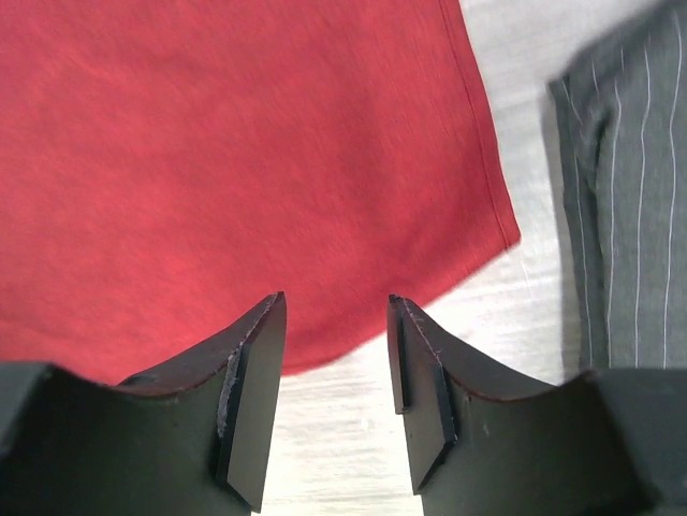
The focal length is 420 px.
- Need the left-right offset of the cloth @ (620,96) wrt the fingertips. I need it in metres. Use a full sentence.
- With respect to the gripper tips, the lateral displacement of the cloth @ (620,96) is 0.118 metres right.
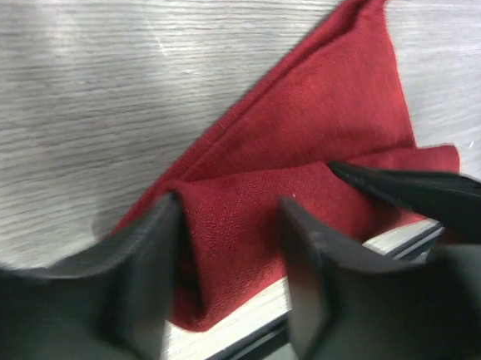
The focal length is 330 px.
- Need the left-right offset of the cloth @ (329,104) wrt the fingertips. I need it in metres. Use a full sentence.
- With respect to the gripper tips, the lateral displacement of the cloth @ (329,104) is 0.059 metres right.
